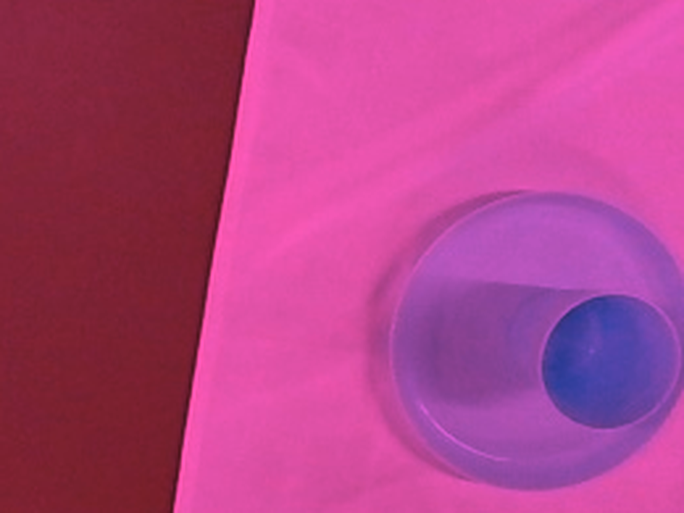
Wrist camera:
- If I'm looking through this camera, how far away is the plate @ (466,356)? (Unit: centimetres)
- As far as I can tell, the plate @ (466,356) is 64 cm from the camera.
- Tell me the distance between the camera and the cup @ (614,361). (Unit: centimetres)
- From the viewpoint of this photo, the cup @ (614,361) is 59 cm away.
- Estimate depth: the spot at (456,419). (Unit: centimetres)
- As far as I can tell, the spot at (456,419) is 65 cm from the camera.
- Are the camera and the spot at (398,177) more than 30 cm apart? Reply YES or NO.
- YES
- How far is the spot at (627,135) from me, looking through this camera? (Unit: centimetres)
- The spot at (627,135) sits 65 cm from the camera.
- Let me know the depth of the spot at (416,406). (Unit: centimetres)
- The distance between the lens and the spot at (416,406) is 64 cm.
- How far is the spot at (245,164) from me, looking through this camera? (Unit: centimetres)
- Measured from the camera, the spot at (245,164) is 62 cm away.
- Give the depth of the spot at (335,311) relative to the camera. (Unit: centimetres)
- Seen from the camera, the spot at (335,311) lies at a depth of 63 cm.
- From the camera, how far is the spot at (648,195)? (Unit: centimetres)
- The distance between the lens and the spot at (648,195) is 65 cm.
